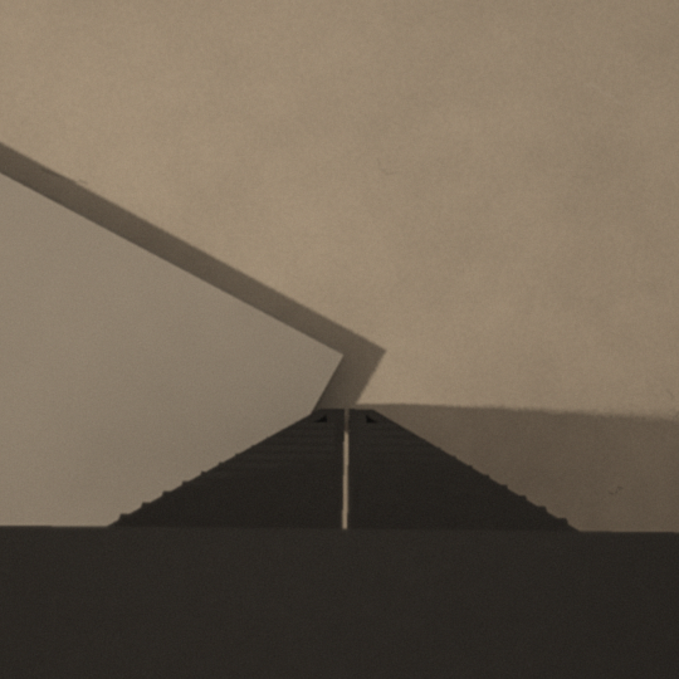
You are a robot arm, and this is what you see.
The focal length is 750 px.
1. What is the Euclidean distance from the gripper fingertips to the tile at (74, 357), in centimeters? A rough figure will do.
5 centimeters
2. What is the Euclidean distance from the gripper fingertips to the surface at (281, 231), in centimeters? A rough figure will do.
4 centimeters
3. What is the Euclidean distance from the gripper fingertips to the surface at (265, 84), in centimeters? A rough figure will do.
6 centimeters
